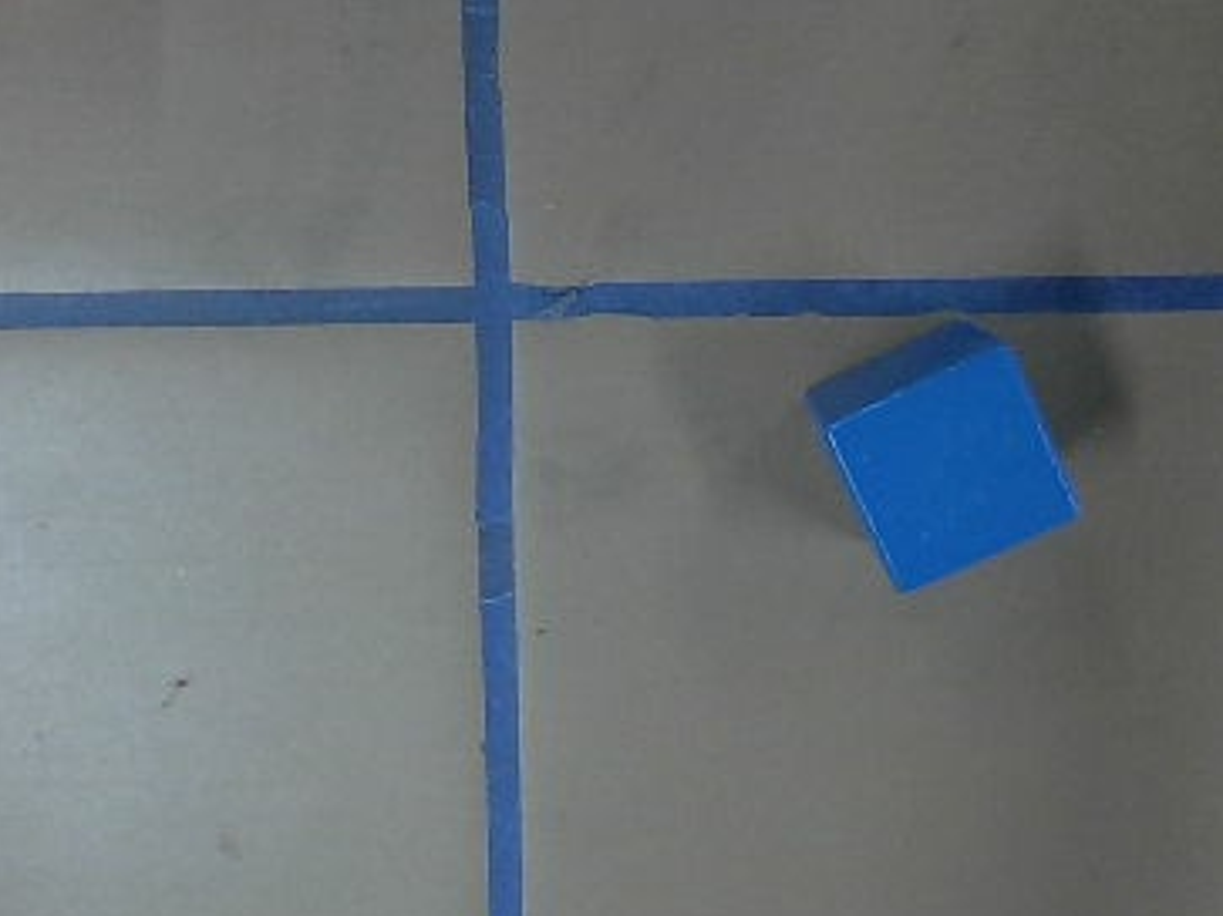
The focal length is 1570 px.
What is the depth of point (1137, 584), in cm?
44.4
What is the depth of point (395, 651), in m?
0.455
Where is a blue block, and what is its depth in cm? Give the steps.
Position in the image: (938, 436)
Edge pixels: (899, 350), (990, 553)
Apparent size = √((990 - 899)² + (553 - 350)²) = 222 px
True size ≈ 5.8 cm
Distance = focal length · true size / apparent size = 1570 · 5.8 / 222 = 41.0 cm
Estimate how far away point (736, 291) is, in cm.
42.8
